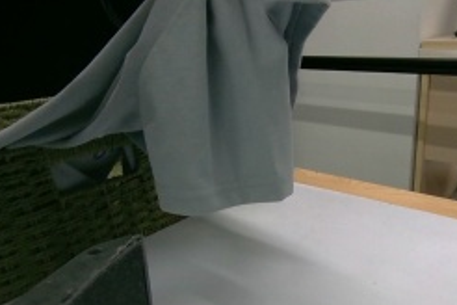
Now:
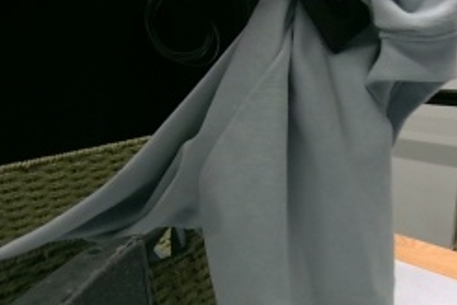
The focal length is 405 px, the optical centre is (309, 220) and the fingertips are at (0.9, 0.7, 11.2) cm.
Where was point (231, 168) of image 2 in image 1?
[162, 71]
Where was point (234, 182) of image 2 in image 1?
[164, 81]
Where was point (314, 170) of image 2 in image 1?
[230, 78]
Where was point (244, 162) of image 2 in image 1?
[172, 67]
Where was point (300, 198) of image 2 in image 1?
[220, 103]
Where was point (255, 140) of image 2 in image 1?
[180, 49]
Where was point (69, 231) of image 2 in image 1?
[26, 135]
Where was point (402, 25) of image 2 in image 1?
out of view
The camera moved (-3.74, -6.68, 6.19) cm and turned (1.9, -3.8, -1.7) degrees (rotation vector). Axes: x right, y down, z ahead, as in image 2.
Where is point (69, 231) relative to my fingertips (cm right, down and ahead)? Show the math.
Same point in image 1: (26, 135)
Lens distortion: small
With the camera's turn undone = (26, 135) rotated by (-1.9, 3.8, 1.7) degrees = (68, 145)
Disparity in y = 145 - 231 = -86 px
Pixels from centre = 145 - 220 = -75 px
Depth = (focal length * move down - pixels from centre * move ahead) / disparity = (405 * (-6.68) - (-75) * 6.19) / (-86) = (-2705.4 - (-464.25)) / (-86) = -2241.15 / (-86) = 26.1 cm
Right of the camera = (x - centre x) * depth / focal length = (69 - 309) * 26.1 / 405 = -15.5 cm
Down from the camera = (y - centre y) * depth / focal length = (231 - 220) * 26.1 / 405 = 0.7 cm
From the fingertips = (right, down, depth) - fingertips = (-15.5, 0.7, 26.1) - (0.9, 0.7, 11.2) = (-16.4, 0.0, 14.9) cm
Between the fingers? no
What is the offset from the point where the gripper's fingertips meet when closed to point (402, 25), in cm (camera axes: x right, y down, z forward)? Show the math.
Same point in image 1: out of view, so can't triangulate
Estimated depth ≈ 15.7 cm
Right of the camera = (x - centre x) * depth / focal length = (402 - 309) * 15.7 / 405 = 3.6 cm
Down from the camera = (y - centre y) * depth / focal length = (25 - 220) * 15.7 / 405 = -7.6 cm
From the fingertips = (right, down, depth) - fingertips = (3.6, -7.6, 15.7) - (0.9, 0.7, 11.2) = (2.7, -8.3, 4.5) cm
Between the fingers? no
